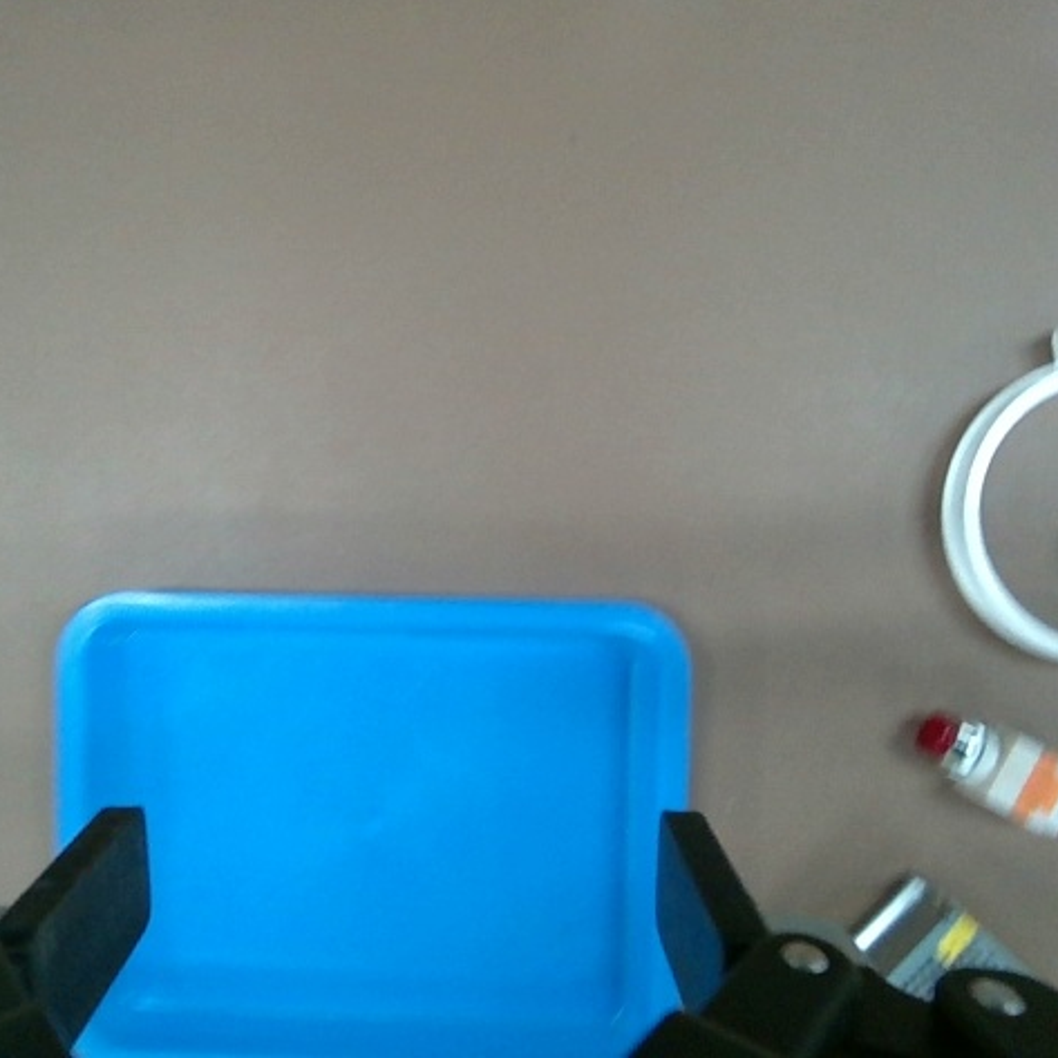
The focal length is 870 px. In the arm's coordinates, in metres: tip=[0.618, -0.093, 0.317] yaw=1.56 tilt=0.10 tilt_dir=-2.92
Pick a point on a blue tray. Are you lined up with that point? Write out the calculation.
Blue tray: pixel (401, 799)
Going straight down, the gripper lands at: (453, 649)
Offset right in the picture ≈ -0.030 m
Offset up in the picture ≈ -0.083 m
Picture right, in the arm's axes = (cos(yaw), sin(yaw)) = (cos(1.56), sin(1.56)) = (0.011, 1.000)
Picture up, in the arm's axes = (-sin(yaw), cos(yaw)) = (-1.000, 0.011)
Move = offset right · picture right + offset up · picture up = -0.030 · (0.011, 1.000) + (-0.083) · (-1.000, 0.011) = (0.083, -0.031) m
New position = tip + move = (0.618, -0.093) + (0.083, -0.031) = (0.701, -0.124) m
Distance to move = √(0.083² + (-0.031)²) = 0.089 m
Lined up (within 0.02 m)? 0.089 ≥ 0.02, so no
